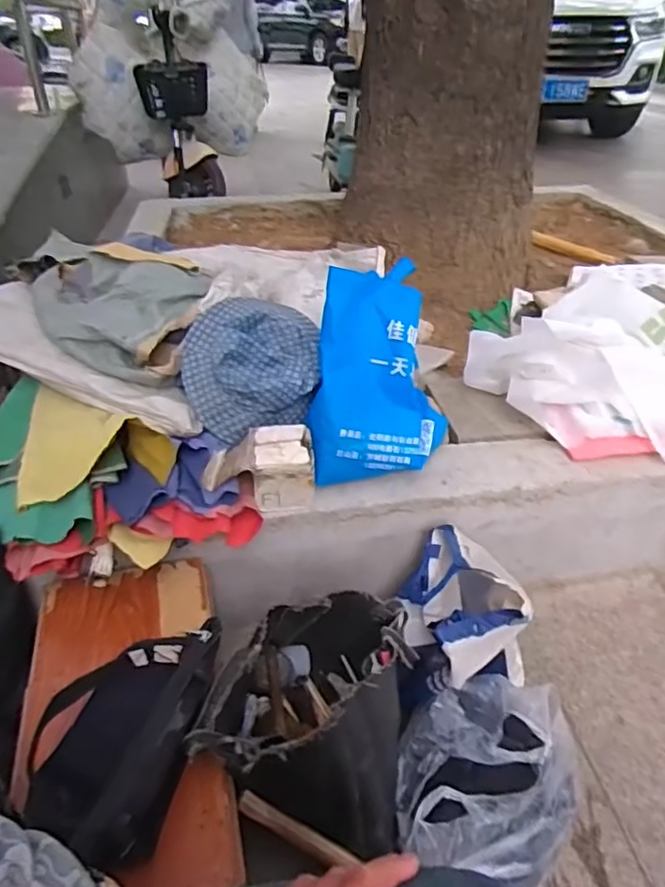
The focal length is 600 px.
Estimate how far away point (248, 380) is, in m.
1.07
